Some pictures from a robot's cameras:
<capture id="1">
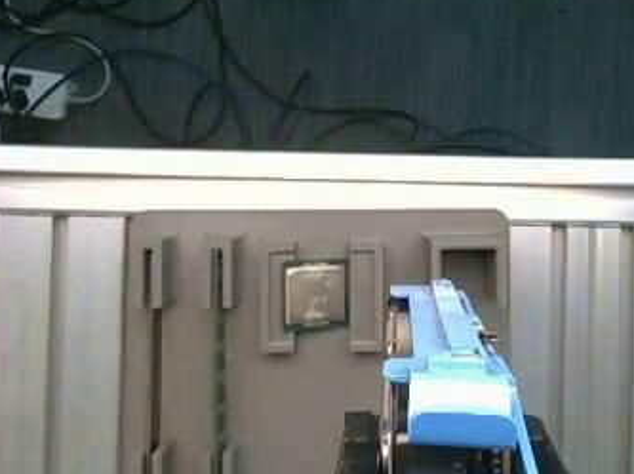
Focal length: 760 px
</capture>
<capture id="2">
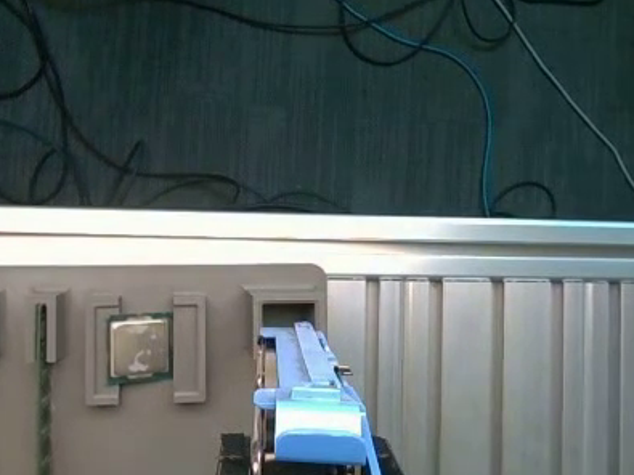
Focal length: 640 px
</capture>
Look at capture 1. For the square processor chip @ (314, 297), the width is 3 cm.
